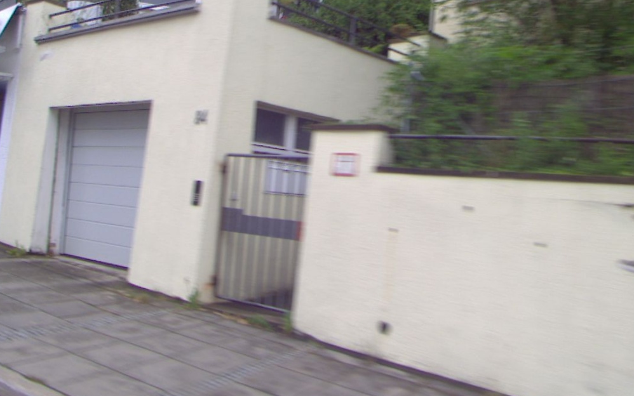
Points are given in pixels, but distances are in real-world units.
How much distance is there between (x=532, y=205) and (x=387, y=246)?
122cm

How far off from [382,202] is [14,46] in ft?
23.2

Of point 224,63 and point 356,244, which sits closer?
point 356,244

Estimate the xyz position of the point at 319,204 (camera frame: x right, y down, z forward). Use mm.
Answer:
(24, 53, 5711)

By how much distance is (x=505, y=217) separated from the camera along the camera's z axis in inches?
189

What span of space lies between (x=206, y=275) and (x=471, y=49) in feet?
12.3

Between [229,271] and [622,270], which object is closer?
[622,270]

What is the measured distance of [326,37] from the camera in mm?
7696

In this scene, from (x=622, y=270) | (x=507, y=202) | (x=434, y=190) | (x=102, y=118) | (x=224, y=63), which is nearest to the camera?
(x=622, y=270)

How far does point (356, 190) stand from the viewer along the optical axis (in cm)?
551

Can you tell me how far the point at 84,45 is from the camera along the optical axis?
8364mm

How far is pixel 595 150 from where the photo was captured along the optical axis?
195 inches

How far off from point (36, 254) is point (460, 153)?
6219 mm

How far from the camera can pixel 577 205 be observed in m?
4.57

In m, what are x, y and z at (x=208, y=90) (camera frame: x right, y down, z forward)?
(-1.17, -1.12, 6.73)

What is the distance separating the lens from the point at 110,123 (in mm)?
8542

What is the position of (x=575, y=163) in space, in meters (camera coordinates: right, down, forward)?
(2.05, -0.27, 4.99)

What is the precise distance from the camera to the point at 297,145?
7649 mm

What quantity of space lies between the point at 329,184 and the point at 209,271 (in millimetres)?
1754

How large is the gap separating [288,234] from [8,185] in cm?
547

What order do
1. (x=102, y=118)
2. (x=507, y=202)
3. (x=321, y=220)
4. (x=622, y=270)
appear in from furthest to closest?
1. (x=102, y=118)
2. (x=321, y=220)
3. (x=507, y=202)
4. (x=622, y=270)

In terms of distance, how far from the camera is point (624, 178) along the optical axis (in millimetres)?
4645

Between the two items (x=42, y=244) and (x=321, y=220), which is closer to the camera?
(x=321, y=220)
